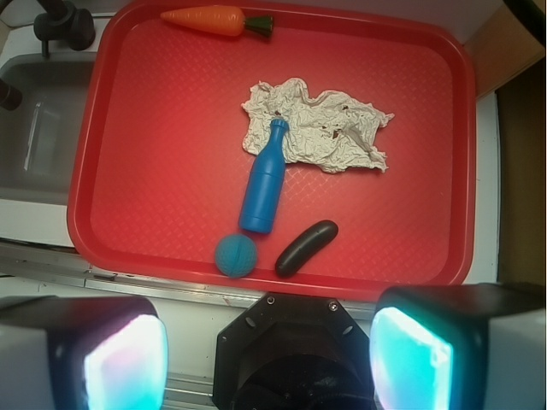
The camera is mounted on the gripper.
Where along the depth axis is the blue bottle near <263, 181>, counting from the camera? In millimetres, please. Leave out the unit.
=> 264
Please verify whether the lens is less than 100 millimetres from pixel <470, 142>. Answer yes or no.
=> no
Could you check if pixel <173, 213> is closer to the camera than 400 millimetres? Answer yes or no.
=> yes
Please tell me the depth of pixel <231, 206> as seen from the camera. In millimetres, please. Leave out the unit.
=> 289
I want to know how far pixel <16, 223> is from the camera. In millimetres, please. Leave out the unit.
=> 292
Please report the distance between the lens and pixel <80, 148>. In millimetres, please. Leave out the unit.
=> 280
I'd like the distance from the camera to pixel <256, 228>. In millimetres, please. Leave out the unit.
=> 260
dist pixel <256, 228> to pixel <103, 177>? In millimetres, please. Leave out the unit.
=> 173
